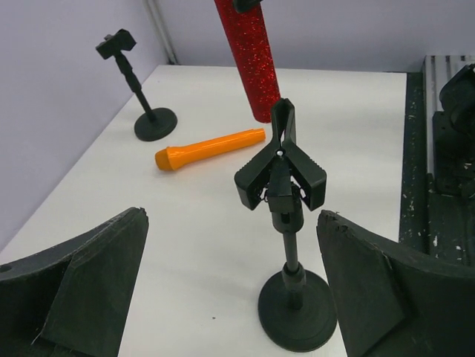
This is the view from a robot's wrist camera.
<question>Side offset from my fingertips to the red glitter microphone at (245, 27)? No need to be exact.</question>
<answer>For the fingers to line up with the red glitter microphone, the hand should shift 1 centimeter right.</answer>
<question>Going 30 centimeters along the direction the fingers point: short of the red glitter microphone still? Write 1 for yes and 0 for no.</question>
<answer>0</answer>
